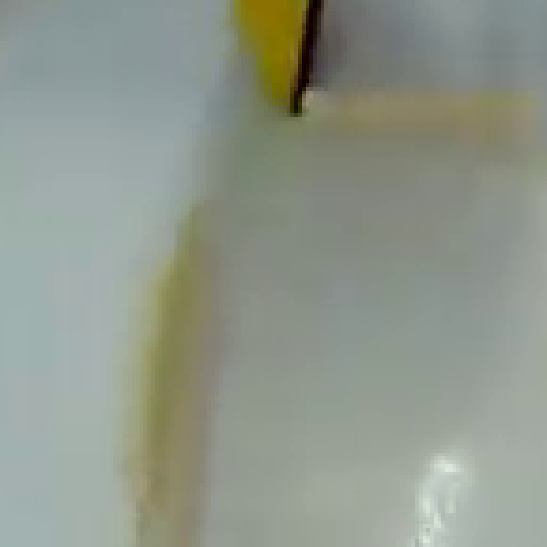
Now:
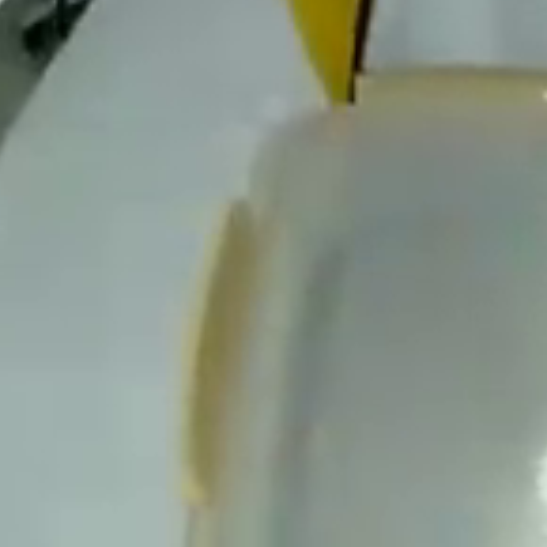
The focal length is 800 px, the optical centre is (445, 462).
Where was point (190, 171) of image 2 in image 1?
[21, 235]
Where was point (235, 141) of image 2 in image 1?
[92, 185]
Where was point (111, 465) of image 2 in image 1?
out of view
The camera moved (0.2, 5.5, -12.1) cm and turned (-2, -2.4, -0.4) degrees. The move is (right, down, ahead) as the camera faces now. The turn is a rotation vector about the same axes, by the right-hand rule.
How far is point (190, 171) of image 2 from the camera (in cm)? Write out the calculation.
Match in image 1: (21, 235)
Lens distortion: too large to triangulate
Estimated depth ≈ 31.3 cm
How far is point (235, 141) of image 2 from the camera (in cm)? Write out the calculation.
Match in image 1: (92, 185)
Lens distortion: too large to triangulate
Estimated depth ≈ 32.1 cm
